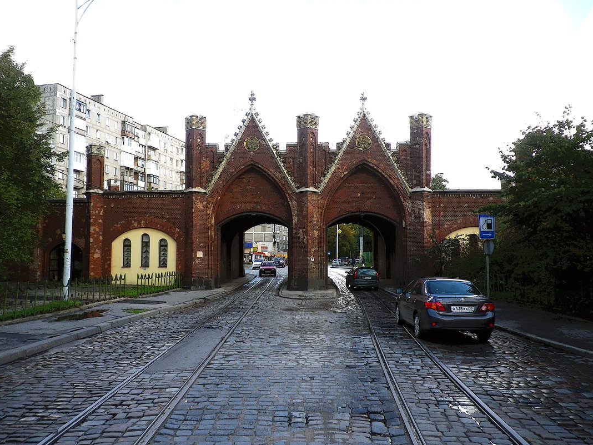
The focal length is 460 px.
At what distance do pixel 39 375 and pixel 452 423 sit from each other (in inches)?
240

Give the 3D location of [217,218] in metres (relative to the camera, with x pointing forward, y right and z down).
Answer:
(28.94, -5.00, -0.25)

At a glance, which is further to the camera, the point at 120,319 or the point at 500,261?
the point at 500,261

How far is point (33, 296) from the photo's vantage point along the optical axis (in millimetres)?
19170

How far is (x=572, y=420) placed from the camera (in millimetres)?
5123

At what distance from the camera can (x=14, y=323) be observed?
12.1 meters

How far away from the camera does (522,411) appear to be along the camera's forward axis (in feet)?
17.8

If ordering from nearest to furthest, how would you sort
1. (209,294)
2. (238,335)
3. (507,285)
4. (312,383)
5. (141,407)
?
1. (141,407)
2. (312,383)
3. (238,335)
4. (507,285)
5. (209,294)

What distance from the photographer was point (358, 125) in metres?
28.2

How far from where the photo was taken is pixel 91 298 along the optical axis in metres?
18.7

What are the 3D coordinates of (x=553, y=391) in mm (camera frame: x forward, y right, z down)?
(6280, 3524, 2319)

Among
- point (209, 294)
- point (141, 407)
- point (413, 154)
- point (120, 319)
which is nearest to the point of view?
point (141, 407)

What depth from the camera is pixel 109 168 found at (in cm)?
5849

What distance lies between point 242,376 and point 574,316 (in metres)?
10.7

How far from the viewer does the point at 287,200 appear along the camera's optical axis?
27.7 meters

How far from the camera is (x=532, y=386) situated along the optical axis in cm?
652

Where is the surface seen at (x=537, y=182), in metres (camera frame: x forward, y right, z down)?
(12.75, 6.69, -1.11)

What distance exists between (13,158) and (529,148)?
20.2 meters

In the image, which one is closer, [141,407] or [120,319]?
[141,407]

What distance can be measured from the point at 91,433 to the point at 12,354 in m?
4.69

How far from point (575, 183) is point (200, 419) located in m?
11.1

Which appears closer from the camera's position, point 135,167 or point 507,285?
point 507,285

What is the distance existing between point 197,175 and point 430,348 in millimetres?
21082
